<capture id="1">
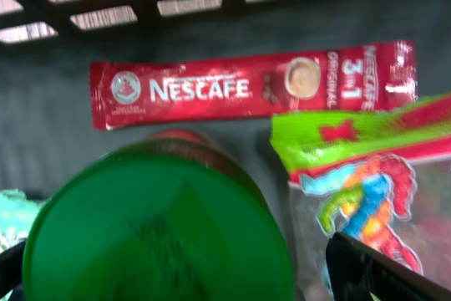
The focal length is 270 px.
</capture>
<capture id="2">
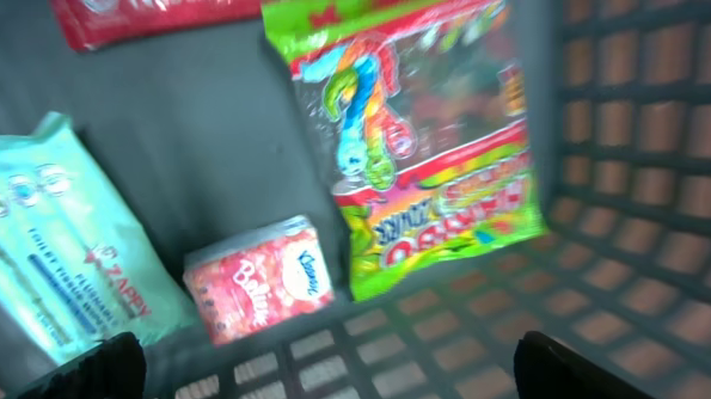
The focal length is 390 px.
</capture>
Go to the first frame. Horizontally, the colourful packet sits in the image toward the right.
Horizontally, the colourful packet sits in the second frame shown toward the left.
